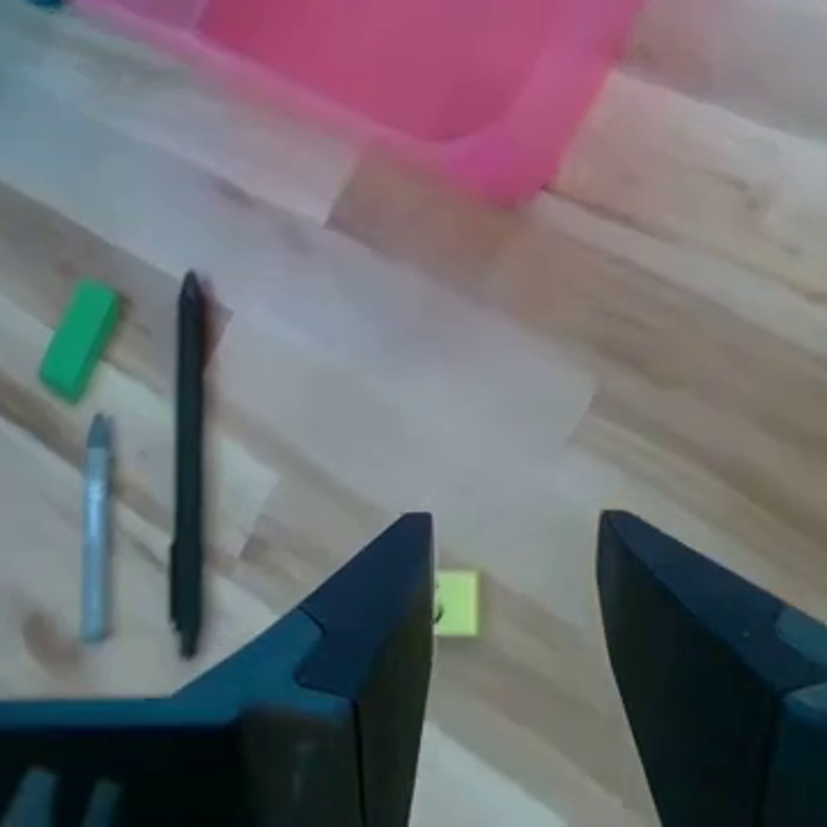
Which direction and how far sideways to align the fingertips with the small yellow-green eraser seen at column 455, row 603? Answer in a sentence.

To line the gripper up with the small yellow-green eraser seen at column 455, row 603, it needs to move 1.0 centimeters left.

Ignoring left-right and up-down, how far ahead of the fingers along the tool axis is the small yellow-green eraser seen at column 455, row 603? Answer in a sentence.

Depth-wise, along the approach, the small yellow-green eraser seen at column 455, row 603 lies in front of the fingers by 11.3 centimeters.

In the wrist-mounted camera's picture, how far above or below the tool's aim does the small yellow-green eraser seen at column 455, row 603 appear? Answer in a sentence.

To bring the jaws onto the small yellow-green eraser seen at column 455, row 603 vertically in the wrist view, the gripper should travel 8.9 centimeters down.

